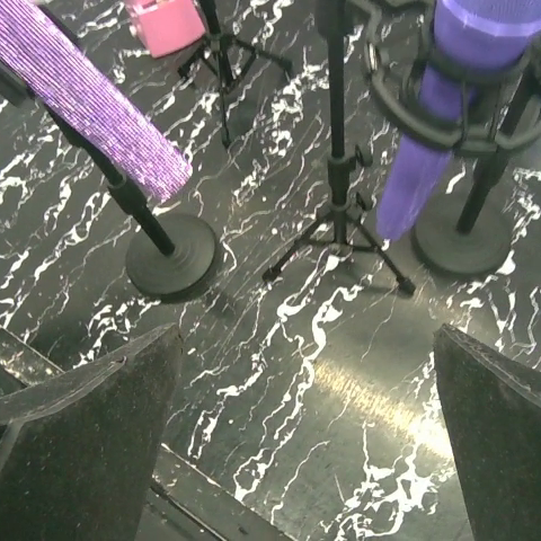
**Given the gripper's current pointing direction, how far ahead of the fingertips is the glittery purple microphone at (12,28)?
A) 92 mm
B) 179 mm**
B

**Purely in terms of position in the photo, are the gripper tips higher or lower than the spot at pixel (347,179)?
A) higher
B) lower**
B

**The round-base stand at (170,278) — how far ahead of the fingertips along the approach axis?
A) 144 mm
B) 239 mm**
B

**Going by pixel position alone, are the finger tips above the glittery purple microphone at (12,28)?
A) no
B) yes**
A

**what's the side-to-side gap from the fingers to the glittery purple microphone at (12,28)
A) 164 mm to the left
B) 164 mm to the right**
A

